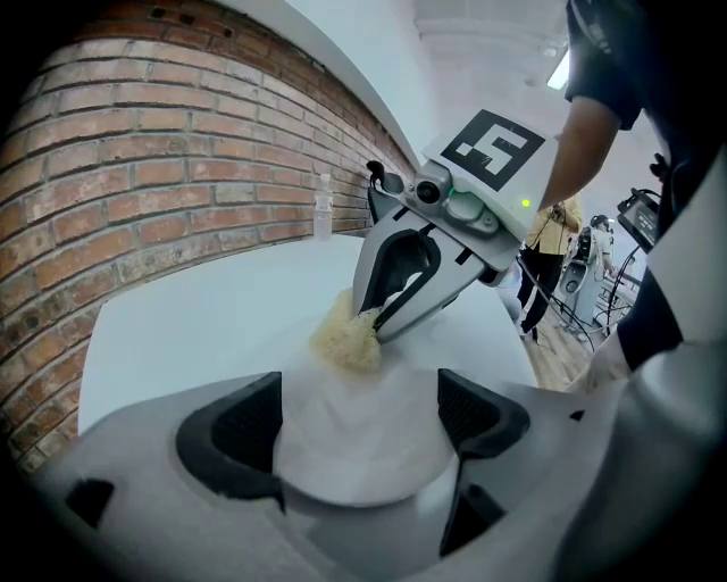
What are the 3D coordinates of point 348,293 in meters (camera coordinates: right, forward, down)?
(-0.015, 0.156, 0.003)

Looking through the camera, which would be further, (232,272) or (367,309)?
(232,272)

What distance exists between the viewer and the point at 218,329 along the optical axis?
6.09 inches

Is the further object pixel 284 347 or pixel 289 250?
pixel 289 250

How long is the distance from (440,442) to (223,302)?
0.282 meters

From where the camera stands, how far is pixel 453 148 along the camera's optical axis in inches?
4.23

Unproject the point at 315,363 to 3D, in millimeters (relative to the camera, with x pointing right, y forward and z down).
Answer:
(-41, 136, 62)

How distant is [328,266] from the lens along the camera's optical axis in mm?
360

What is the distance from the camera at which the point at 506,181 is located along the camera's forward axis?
0.305 feet

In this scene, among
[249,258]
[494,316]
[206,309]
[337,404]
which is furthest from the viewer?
[249,258]

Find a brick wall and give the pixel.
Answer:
(135,193)

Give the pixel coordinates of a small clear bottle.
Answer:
(322,209)

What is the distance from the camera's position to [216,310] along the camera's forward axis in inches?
7.17

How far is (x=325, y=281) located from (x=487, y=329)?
0.829ft

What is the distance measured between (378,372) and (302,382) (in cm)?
6.0

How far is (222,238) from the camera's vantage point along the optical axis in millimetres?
353

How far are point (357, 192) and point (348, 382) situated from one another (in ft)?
3.179

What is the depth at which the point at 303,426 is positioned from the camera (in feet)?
0.283

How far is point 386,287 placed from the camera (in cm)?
16.1
